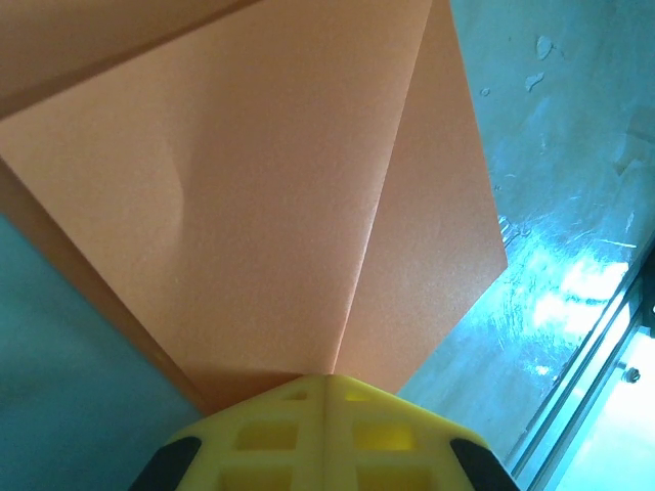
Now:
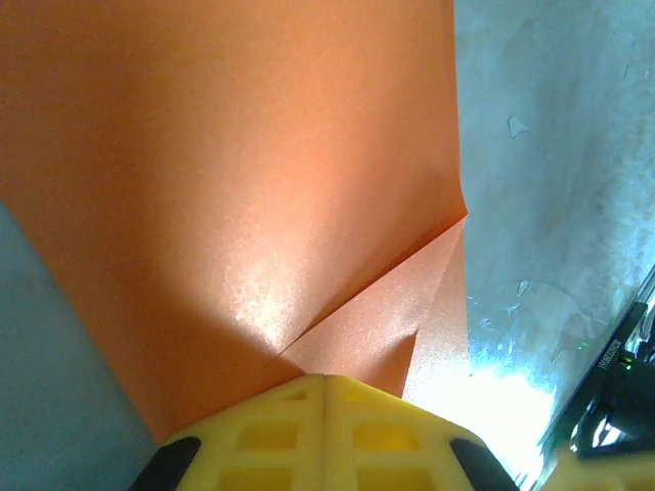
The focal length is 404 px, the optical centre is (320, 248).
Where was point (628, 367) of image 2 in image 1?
out of view
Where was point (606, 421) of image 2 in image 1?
out of view
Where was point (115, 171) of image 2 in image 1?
out of view
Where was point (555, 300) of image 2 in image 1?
[607, 79]
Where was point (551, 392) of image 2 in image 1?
[626, 218]
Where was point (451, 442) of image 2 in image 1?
on the gripper
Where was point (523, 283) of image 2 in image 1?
[544, 42]
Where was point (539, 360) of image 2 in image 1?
[598, 170]
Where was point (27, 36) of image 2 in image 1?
out of view
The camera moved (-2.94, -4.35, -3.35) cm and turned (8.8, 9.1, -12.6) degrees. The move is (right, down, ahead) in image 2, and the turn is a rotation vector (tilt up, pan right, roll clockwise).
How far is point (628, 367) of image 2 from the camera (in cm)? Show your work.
Same point in image 1: out of view, so can't triangulate
Depth ≈ 33.3 cm
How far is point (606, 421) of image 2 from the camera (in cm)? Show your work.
Same point in image 1: out of view, so can't triangulate
Depth ≈ 33.2 cm
